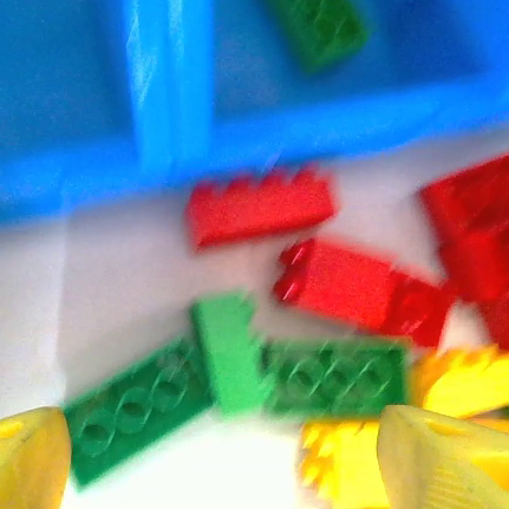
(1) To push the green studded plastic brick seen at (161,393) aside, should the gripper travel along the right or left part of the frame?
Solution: left
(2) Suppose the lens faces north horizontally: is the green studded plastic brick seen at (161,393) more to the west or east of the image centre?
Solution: west
